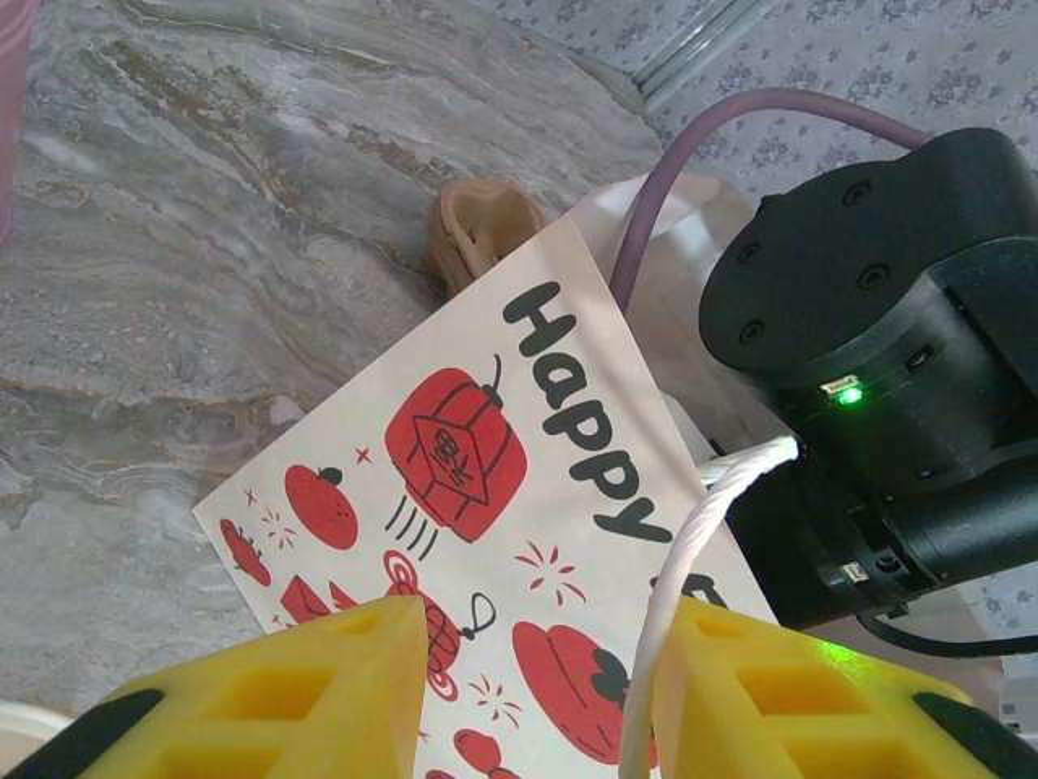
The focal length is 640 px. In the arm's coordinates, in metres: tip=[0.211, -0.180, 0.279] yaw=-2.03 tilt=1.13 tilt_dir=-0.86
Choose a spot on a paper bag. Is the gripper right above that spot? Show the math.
Paper bag: pixel (498, 474)
Spot straight below the gripper: (140, 718)
Error right in the picture ≈ 0.041 m
Error up in the picture ≈ 0.058 m
Picture right, in the arm's axes = (cos(yaw), sin(yaw)) = (cos(-2.03), sin(-2.03)) = (-0.443, -0.896)
Picture up, in the arm's axes = (-sin(yaw), cos(yaw)) = (0.896, -0.443)
Move = error right * picture right + error up * picture up = 0.041 * (-0.443, -0.896) + 0.058 * (0.896, -0.443) = (0.034, -0.062) m
Target = tip + move = (0.211, -0.180) + (0.034, -0.062) = (0.245, -0.242) m
Length of the move = sqrt(0.034^2 + (-0.062)^2) = 0.071 m
Lined up (within 0.02 m)? 0.071 >= 0.02, so no
